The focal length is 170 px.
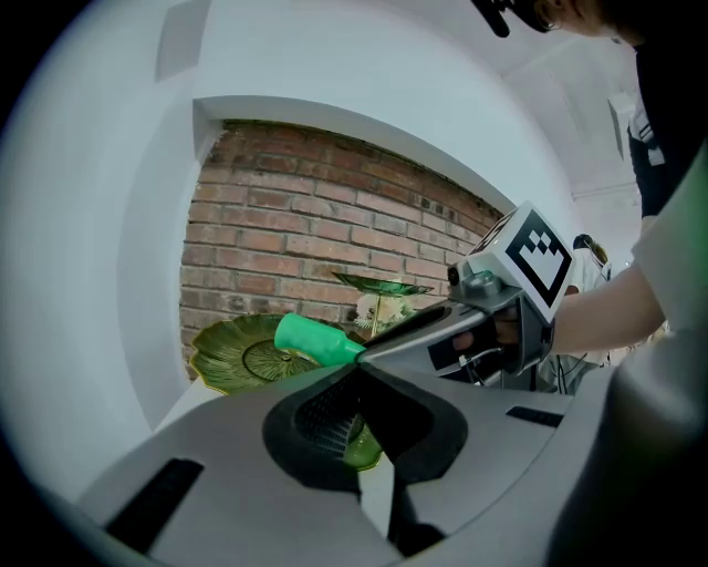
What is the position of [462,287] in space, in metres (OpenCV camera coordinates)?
(0.097, 0.004, 0.135)

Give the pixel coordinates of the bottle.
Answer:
(315, 338)

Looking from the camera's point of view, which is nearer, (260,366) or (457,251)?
(260,366)

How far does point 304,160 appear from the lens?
41.6 cm

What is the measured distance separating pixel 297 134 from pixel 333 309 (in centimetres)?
55.1

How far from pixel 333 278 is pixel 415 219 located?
1.121 feet

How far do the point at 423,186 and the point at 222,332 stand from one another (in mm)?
686

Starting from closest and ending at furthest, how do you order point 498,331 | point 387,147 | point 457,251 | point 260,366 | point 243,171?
point 498,331, point 260,366, point 243,171, point 387,147, point 457,251

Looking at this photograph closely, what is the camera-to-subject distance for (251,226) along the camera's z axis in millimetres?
390

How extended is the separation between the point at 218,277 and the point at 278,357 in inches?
13.63

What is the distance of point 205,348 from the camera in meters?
0.12

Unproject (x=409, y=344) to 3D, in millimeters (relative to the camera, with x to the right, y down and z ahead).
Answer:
(38, 43, 109)

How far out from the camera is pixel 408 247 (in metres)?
0.53

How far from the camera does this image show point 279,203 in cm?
40.7

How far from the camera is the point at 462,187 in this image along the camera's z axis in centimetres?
59.3

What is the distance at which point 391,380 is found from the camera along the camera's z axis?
74 mm

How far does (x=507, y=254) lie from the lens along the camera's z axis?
0.09 metres

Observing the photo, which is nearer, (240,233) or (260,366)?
(260,366)
